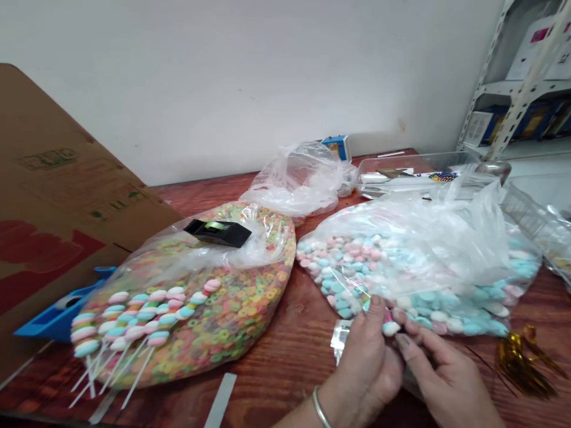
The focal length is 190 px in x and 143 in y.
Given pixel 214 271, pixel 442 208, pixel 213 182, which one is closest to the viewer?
pixel 442 208

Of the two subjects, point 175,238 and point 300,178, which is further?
point 300,178

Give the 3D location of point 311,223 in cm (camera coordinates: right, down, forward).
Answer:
(9.0, 4.4, 63.0)

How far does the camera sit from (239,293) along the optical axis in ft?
1.314

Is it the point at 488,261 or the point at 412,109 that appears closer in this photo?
the point at 488,261

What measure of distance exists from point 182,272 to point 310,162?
1.751 feet

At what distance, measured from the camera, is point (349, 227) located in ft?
1.516

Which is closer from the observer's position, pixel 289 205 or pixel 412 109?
pixel 289 205

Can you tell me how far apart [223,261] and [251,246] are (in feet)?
0.236

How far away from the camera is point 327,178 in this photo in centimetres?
61.6

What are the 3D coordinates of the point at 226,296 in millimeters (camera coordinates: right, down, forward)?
(-117, 226, 421)

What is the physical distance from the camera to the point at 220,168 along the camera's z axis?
1201 millimetres

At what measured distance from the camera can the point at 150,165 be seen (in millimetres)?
1310

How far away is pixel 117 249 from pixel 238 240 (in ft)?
1.530

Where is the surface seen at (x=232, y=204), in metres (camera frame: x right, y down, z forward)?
(-0.164, -0.040, 0.654)

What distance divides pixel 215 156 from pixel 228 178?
0.206 metres

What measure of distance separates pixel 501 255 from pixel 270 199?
1.587 feet

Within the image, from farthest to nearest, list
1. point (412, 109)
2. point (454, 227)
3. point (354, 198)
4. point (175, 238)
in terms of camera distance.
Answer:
point (412, 109)
point (354, 198)
point (175, 238)
point (454, 227)

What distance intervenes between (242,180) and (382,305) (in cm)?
116.8

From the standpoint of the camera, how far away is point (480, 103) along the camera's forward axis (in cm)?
66.3

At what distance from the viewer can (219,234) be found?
462mm

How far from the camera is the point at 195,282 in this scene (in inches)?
18.69

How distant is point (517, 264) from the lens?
0.890 feet
